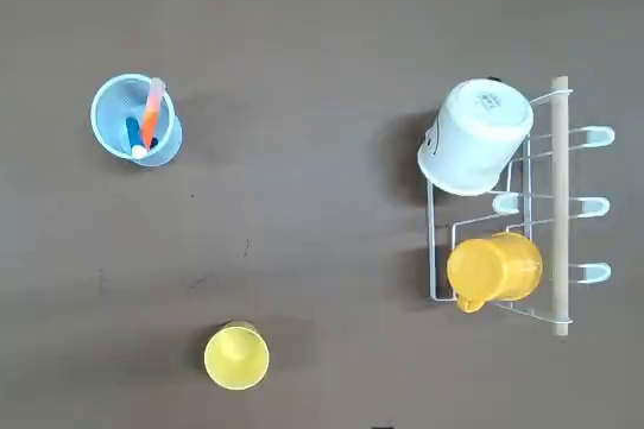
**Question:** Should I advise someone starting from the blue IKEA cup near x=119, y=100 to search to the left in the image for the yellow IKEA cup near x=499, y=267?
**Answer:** no

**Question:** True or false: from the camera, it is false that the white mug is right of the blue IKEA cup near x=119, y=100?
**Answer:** false

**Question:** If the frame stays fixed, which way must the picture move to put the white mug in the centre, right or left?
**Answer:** left

